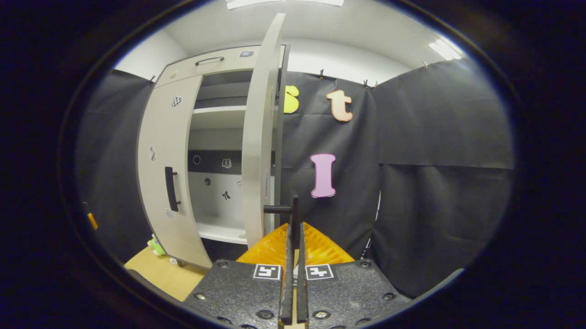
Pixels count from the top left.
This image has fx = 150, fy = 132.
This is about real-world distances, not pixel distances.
From the spot at <207, 230> to the spot at <254, 117> it is 0.580 m.
From the camera, the spot at <341, 127> is more distant than the spot at <194, 244> by 0.567 m.
Looking at the spot at <254, 117> and the spot at <329, 158>, the camera sits closer to the spot at <254, 117>.
The depth of the spot at <207, 230> is 0.461 m.
For the spot at <184, 227> versus the spot at <398, 186>, the deeper object is the spot at <398, 186>.
Measured in 3D, the distance from the spot at <341, 127> to the spot at <184, 227> is 1.048 m.
